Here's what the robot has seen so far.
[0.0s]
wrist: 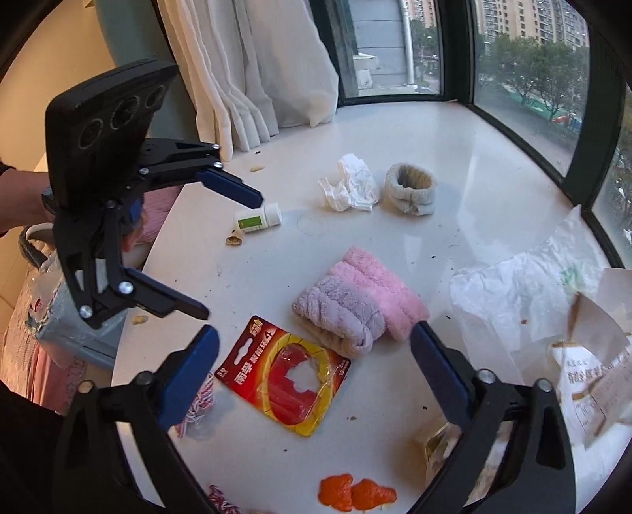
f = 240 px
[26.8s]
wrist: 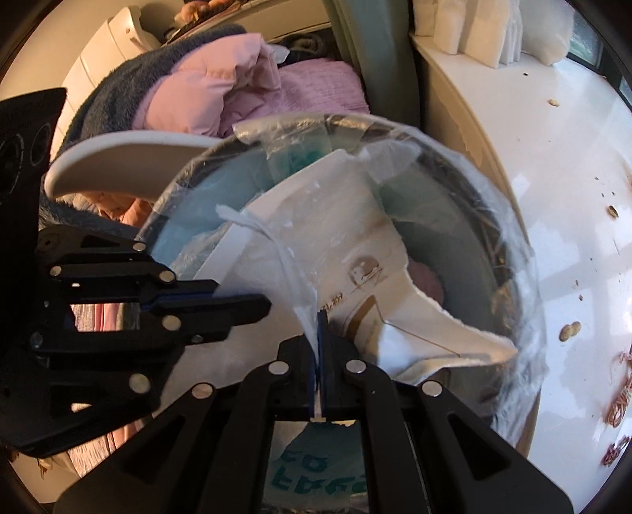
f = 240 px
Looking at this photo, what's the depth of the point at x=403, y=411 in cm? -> Approximately 6.3 cm
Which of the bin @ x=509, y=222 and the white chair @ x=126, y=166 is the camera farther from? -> The white chair
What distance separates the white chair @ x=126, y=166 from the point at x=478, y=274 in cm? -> Approximately 32.3 cm
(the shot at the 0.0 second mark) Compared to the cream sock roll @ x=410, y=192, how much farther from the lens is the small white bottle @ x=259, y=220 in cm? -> Approximately 4.5 cm
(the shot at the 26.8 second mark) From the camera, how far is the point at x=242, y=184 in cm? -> Approximately 17.9 cm
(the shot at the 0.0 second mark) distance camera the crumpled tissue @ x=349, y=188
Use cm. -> Approximately 31.8 cm
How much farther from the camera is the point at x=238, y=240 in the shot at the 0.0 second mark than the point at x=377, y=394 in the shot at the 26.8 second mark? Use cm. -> 26.4 cm
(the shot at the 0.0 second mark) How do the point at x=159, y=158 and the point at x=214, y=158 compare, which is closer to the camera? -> The point at x=159, y=158
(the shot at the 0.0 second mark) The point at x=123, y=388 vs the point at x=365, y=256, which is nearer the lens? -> The point at x=123, y=388
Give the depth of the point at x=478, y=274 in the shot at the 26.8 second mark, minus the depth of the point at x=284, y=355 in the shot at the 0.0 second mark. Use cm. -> -12.6 cm
